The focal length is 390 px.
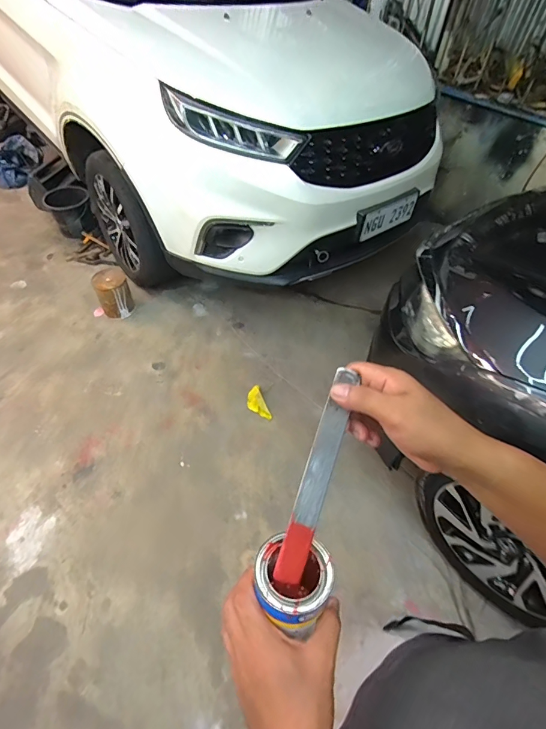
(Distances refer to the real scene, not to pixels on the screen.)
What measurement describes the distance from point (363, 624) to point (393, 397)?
0.499 m

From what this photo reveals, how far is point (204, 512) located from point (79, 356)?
1025mm

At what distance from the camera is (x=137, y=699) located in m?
1.128

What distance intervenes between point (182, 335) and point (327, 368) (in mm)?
745

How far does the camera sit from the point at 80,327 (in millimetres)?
2115

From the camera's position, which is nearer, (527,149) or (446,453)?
(446,453)

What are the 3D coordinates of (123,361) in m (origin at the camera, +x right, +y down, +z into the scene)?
(-0.727, -0.013, 1.918)

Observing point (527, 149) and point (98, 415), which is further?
point (527, 149)

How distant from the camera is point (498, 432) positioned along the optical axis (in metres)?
1.052

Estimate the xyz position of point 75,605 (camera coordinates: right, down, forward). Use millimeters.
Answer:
(-641, 784, 1285)

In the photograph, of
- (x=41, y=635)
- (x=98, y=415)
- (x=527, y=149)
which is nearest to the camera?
(x=41, y=635)

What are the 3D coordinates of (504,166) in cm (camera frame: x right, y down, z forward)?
(138.5, -118.4, 236.4)

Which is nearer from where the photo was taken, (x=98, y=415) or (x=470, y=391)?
(x=470, y=391)

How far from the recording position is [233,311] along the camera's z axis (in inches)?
86.66

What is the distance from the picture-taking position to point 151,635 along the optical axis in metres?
1.220

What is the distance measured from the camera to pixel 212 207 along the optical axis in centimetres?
162.9

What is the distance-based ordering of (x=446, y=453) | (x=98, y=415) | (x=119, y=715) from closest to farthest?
(x=446, y=453), (x=119, y=715), (x=98, y=415)

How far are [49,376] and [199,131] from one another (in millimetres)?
1280

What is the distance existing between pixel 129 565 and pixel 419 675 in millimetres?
1268

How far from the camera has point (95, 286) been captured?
2022 mm

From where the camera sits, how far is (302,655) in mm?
335

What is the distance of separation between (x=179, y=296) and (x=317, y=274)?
0.892 metres

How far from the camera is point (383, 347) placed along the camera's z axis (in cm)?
140.4
